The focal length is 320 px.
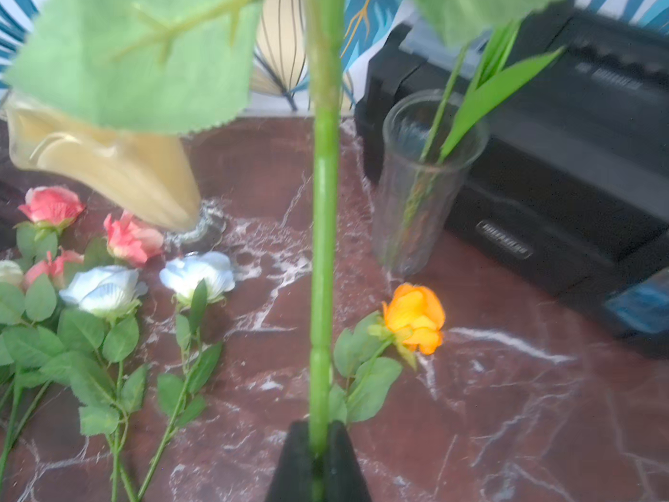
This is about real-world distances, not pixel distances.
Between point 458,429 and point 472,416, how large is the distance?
1.9cm

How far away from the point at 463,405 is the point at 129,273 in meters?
0.413

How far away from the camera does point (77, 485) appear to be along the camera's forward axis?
1.094ft

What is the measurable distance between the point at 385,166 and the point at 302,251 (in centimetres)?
19.3

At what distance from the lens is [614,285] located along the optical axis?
31.1 cm

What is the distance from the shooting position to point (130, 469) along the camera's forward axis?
0.339 meters

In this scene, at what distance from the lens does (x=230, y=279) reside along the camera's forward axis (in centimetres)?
40.1

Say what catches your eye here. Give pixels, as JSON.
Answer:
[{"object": "orange rose stem", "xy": [324, 218]}, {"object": "clear glass cylinder", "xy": [419, 193]}]

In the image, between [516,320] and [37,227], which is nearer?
[516,320]

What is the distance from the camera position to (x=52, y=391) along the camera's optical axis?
375mm

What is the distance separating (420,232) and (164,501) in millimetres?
372

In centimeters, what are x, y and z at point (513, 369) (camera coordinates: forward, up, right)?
(37.3, -12.3, 19.8)

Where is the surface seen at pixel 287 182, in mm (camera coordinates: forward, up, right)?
(492, 99, -75)

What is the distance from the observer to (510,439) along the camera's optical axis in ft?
1.130

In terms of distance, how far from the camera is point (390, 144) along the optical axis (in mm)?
261

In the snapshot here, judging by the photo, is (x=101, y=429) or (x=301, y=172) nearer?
(x=101, y=429)

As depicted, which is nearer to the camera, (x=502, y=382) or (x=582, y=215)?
(x=582, y=215)

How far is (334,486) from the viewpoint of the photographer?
2.68 inches
